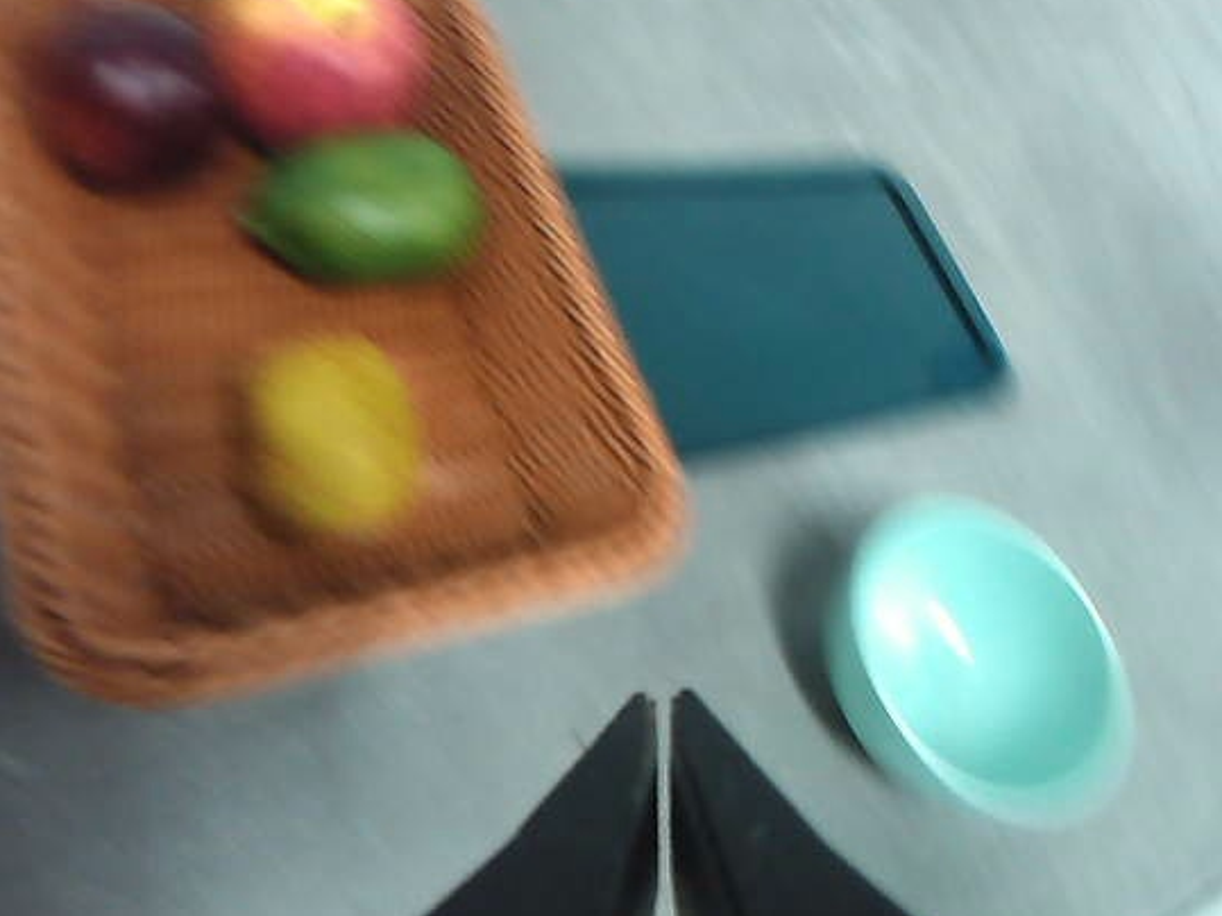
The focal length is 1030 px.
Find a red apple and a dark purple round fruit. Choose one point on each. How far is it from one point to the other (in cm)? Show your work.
Red apple: pixel (318, 48), depth ≈ 36.7 cm
Dark purple round fruit: pixel (128, 87), depth ≈ 34.2 cm
Gap across the image ≈ 5.9 cm
Depth gap = 36.7 − 34.2 = 2.5 cm
Straight-line distance = √(gap across the image² + depth gap²) = √(5.9² + 2.5²) = 6.4 cm
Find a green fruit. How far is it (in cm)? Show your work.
Location: (372, 207)
Edges: (241, 216), (480, 199)
Span in the image = √((480 − 241)² + (216 − 199)²) = 240 px
True span ≈ 8.5 cm
Distance = focal length × true span ÷ span in the image = 1030 × 8.5 ÷ 240 = 36.5 cm
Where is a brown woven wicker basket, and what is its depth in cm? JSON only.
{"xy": [116, 314], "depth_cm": 36.0}
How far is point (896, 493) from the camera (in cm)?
48.7
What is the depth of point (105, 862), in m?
0.292
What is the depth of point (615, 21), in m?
0.570
